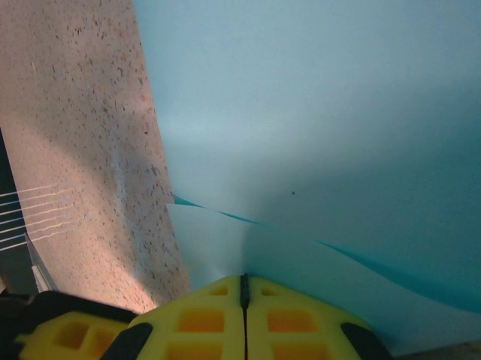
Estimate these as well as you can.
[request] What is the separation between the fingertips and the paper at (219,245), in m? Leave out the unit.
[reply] 0.018
